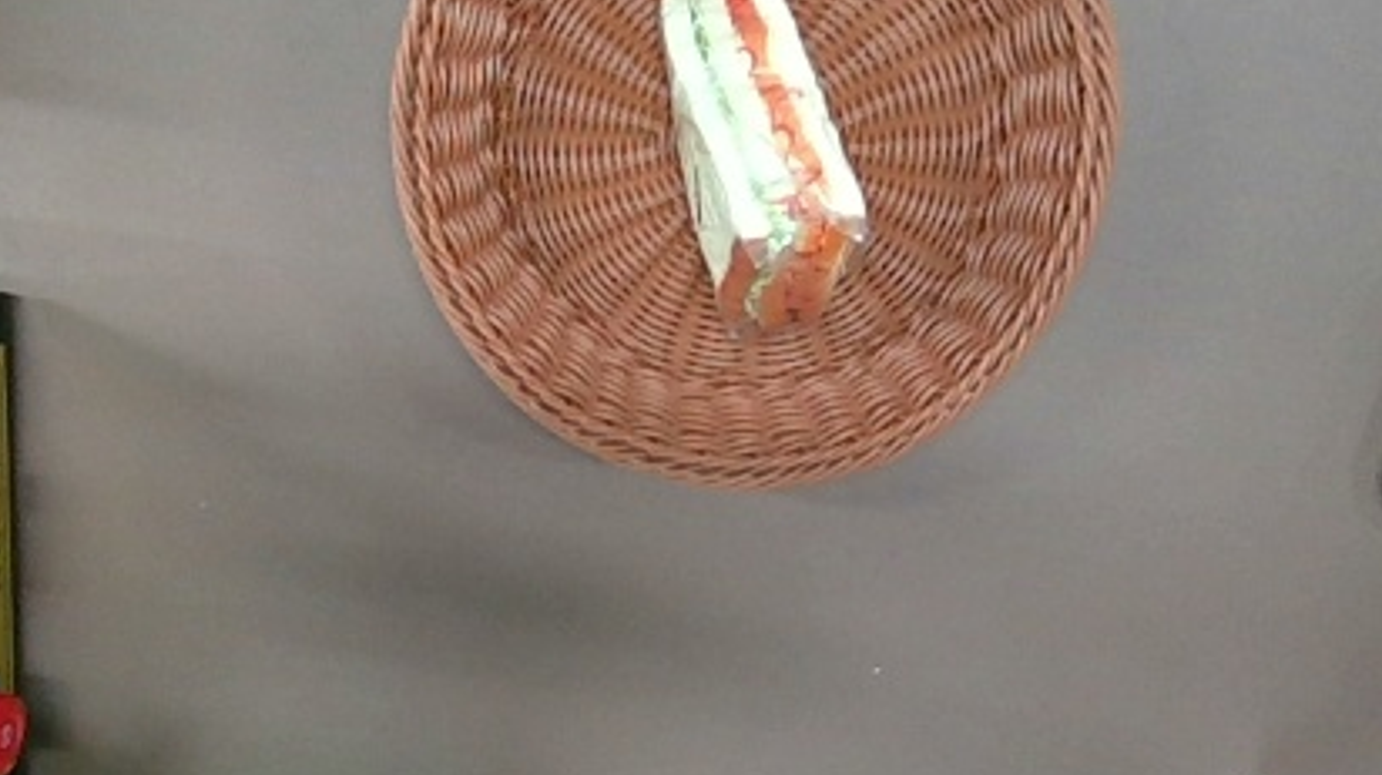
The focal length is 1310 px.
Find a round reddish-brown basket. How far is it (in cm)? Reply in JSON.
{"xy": [535, 226], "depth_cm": 58.8}
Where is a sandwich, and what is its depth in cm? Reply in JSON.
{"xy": [759, 142], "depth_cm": 48.0}
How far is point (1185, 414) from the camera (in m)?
0.61
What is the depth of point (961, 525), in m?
0.63
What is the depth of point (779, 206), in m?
0.46
